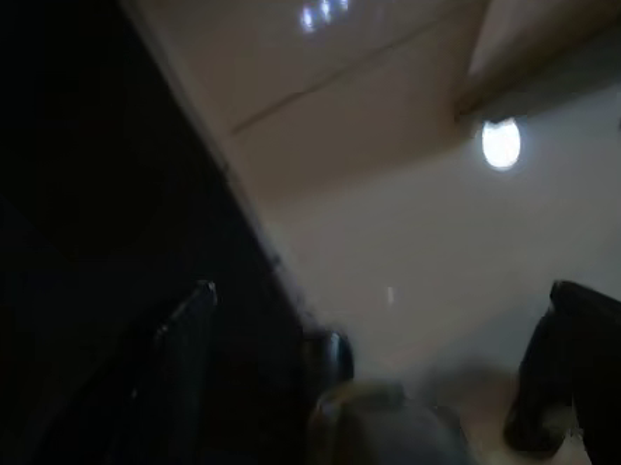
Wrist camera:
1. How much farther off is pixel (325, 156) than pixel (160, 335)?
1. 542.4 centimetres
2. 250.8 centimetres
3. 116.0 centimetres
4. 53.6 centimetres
4.
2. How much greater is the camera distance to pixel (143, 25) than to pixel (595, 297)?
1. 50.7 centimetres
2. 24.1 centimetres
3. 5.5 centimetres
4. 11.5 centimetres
1.
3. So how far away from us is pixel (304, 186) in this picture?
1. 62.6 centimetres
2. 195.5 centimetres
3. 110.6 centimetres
1.
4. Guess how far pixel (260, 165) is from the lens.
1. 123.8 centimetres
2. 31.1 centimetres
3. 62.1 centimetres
3.
